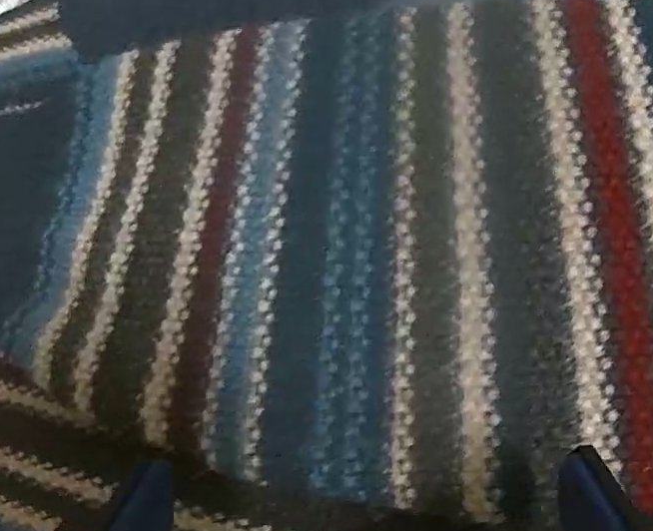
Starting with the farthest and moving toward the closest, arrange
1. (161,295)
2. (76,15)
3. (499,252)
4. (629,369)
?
(76,15) → (161,295) → (499,252) → (629,369)

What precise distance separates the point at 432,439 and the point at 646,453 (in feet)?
0.168

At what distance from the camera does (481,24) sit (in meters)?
0.167

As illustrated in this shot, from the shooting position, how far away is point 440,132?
0.164m

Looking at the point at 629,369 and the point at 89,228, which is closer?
the point at 629,369

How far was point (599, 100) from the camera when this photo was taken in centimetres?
14.8

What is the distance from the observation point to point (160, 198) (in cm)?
19.1

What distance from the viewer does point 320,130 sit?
17.7cm

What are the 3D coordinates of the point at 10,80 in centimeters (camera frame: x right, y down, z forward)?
(-15.3, -9.0, 25.8)

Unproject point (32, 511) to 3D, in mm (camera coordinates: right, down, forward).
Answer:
(-103, 83, 182)

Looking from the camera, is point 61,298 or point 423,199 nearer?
point 423,199

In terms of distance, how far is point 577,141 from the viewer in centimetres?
14.8

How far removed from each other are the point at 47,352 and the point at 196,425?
7.0cm

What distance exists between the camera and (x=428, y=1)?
0.609 feet

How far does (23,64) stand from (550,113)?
0.237 meters

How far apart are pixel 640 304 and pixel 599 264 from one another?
1.4cm

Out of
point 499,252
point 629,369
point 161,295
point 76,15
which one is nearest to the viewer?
point 629,369

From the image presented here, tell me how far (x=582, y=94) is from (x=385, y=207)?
6.2 cm

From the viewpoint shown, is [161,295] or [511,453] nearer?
[511,453]

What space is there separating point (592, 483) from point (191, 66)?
0.178 meters

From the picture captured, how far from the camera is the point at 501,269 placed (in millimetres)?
149

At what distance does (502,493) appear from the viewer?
13.1cm

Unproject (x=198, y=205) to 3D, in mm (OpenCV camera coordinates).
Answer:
(-40, -19, 186)
